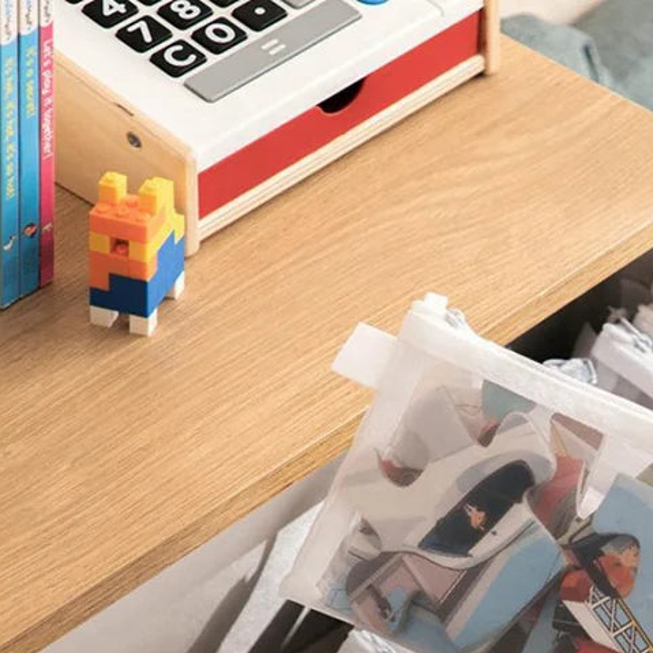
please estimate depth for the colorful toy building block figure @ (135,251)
Around 48.6 in.
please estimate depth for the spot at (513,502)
Around 46.2 in.
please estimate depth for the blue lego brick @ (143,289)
Around 49.0 in.
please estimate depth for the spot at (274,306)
Around 50.5 in.
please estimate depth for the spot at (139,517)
Around 47.1 in.
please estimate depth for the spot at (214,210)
Around 51.2 in.
